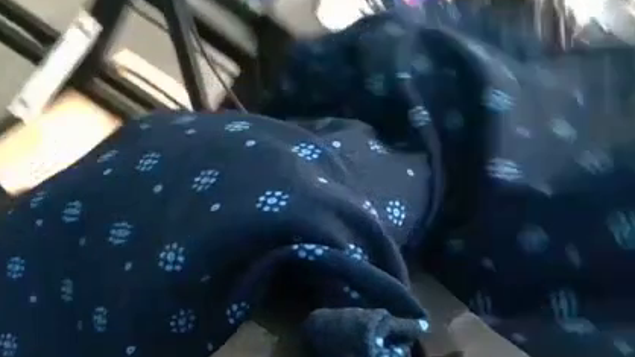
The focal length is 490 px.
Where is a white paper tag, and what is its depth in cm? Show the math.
Location: (41, 87)
Edges: (19, 117), (93, 19)
Size in pixels = sqrt((93 - 19)^2 + (117 - 19)^2) = 123 px
True size ≈ 14.7 cm
Depth = focal length * true size / size in pixels = 490 * 14.7 / 123 = 58.6 cm
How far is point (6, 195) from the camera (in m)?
0.470
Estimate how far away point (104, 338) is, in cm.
10.5
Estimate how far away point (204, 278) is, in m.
0.101
